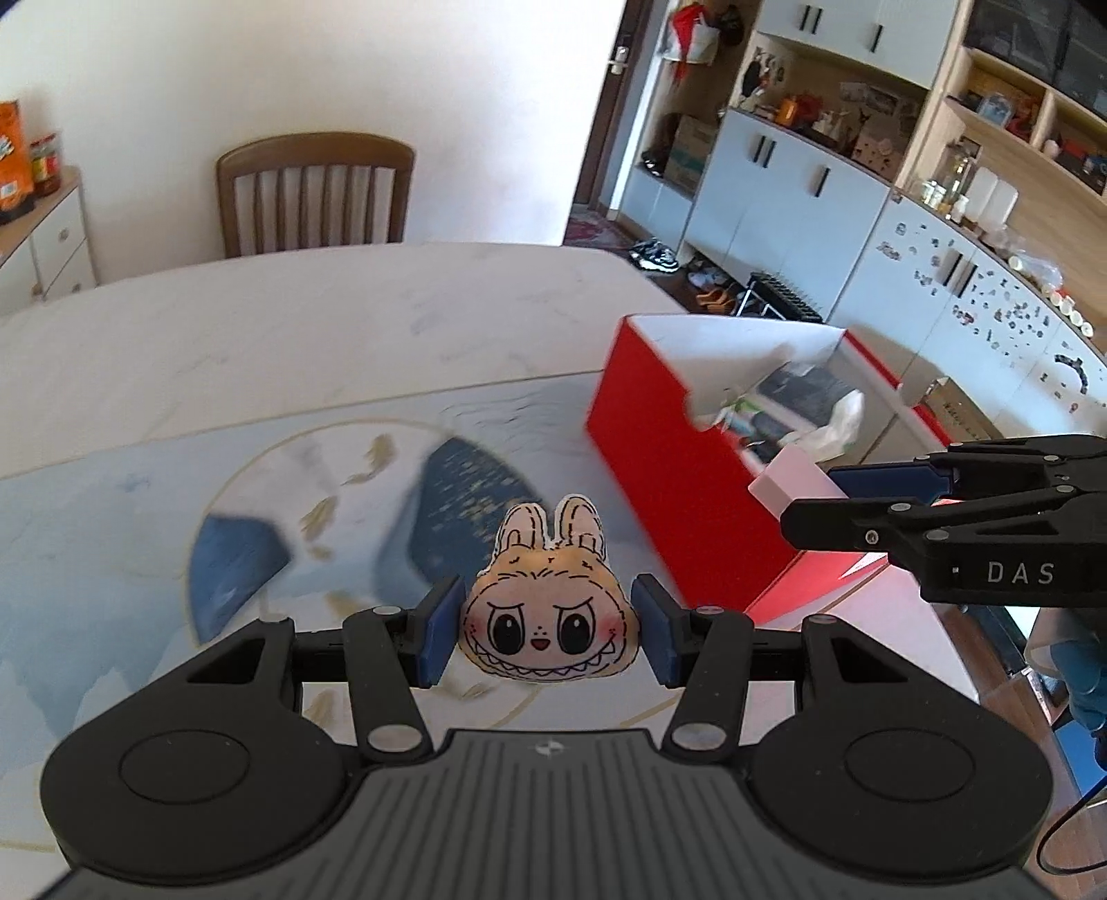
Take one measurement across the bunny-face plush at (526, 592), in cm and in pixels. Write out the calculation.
True size ≈ 4.1 cm
Endpoints: (467, 599), (617, 582)
Size in the image = sqrt((617 - 467)^2 + (599 - 582)^2) = 151 px
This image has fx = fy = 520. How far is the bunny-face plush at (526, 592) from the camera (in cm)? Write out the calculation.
Depth = focal length * true size / size in the image = 520 * 4.1 / 151 = 14.1 cm
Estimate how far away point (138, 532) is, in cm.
26.6
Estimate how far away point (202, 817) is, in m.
0.038
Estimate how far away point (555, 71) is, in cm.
102.1
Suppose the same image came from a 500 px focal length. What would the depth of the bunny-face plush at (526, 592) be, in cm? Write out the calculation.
Depth = focal length * true size / size in the image = 500 * 4.1 / 151 = 13.6 cm
